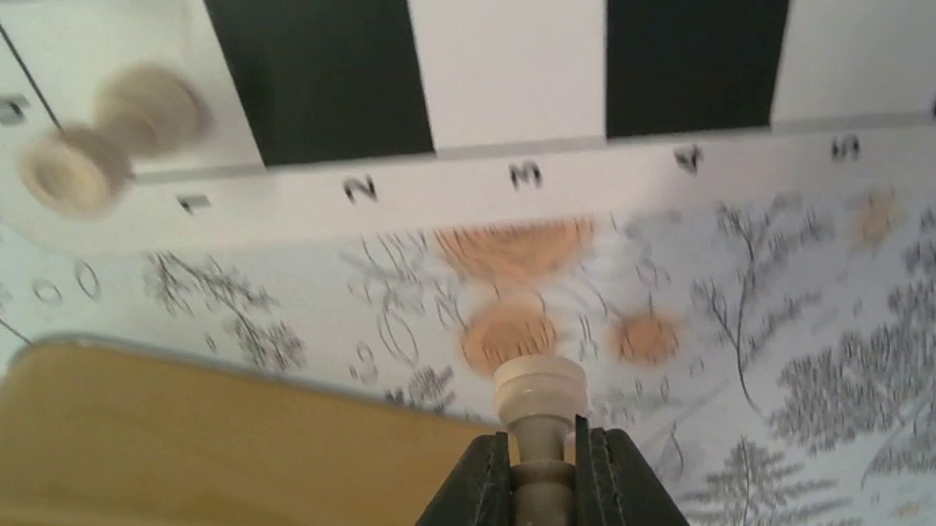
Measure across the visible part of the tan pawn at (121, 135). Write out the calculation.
Actual size ≈ 3.3 cm
Opposite edges: (40, 202), (184, 84)
Size in the image = √((184 − 40)² + (202 − 84)²) = 186 px
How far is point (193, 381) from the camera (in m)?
0.15
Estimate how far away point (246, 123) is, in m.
0.12
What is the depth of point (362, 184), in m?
0.13
